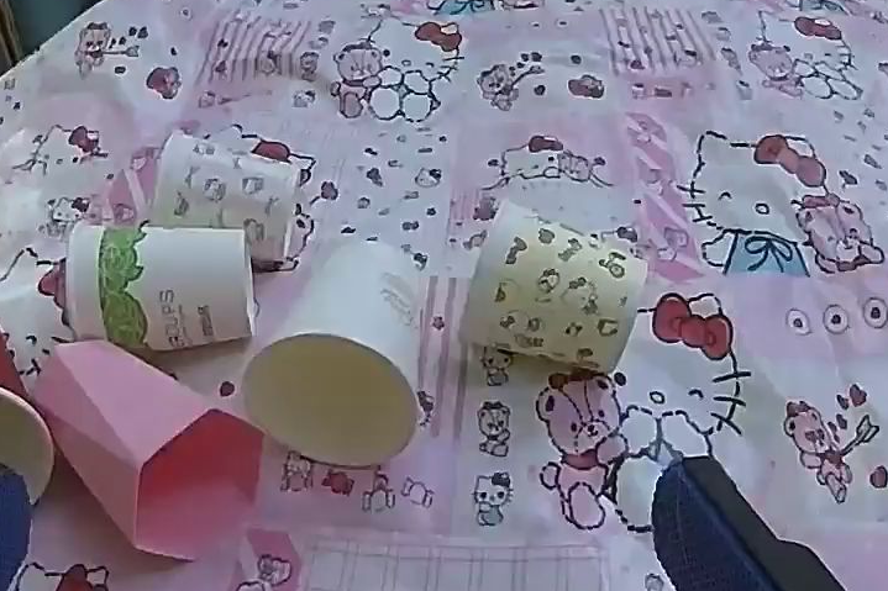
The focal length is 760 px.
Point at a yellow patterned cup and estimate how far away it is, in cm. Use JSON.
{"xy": [557, 299], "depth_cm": 31.0}
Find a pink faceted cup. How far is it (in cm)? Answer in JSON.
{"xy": [150, 453], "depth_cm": 25.7}
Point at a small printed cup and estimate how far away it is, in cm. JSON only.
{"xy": [230, 189], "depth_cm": 39.3}
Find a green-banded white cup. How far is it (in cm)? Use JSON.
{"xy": [159, 285], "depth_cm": 34.2}
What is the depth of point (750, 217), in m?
0.393
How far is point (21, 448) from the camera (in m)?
0.292
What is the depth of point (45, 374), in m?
0.318
